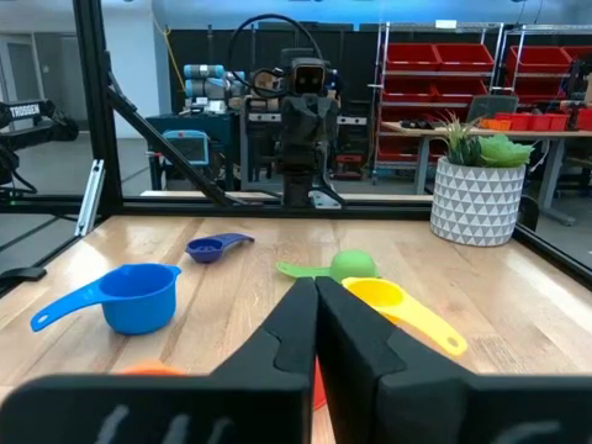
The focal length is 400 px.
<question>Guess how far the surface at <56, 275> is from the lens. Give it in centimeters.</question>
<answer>It's about 51.0 centimeters away.</answer>
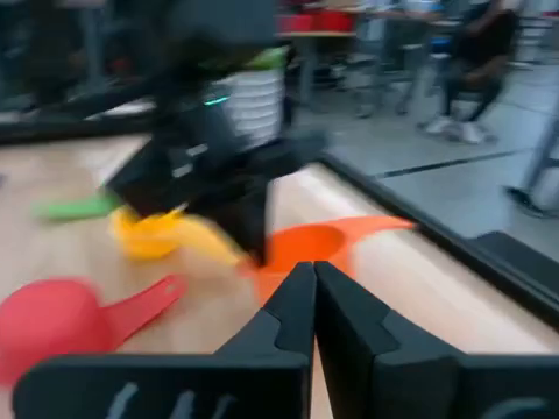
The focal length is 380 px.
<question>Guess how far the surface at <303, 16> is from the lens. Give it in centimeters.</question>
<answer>It's about 330.0 centimeters away.</answer>
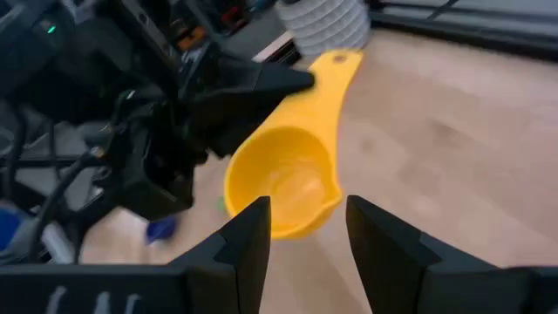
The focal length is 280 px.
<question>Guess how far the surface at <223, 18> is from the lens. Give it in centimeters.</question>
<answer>It's about 375.9 centimeters away.</answer>
